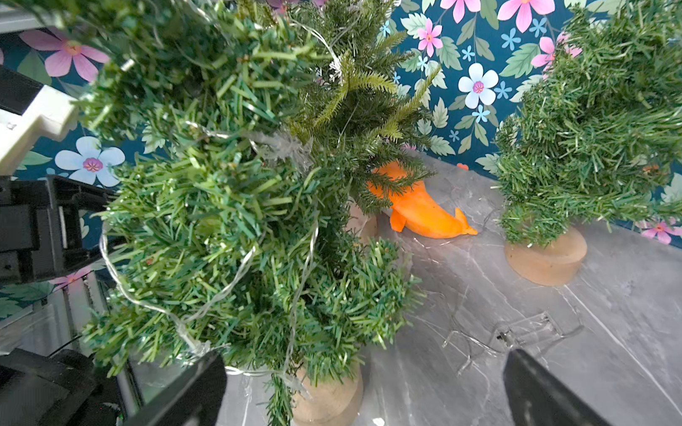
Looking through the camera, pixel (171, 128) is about 12.1 centimetres away.
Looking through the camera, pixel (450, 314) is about 41.9 centimetres away.
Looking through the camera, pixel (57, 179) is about 20.2 centimetres away.
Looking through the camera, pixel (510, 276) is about 45.2 centimetres away.
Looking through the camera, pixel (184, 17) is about 10.1 centimetres away.
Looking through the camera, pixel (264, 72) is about 11.6 centimetres away.
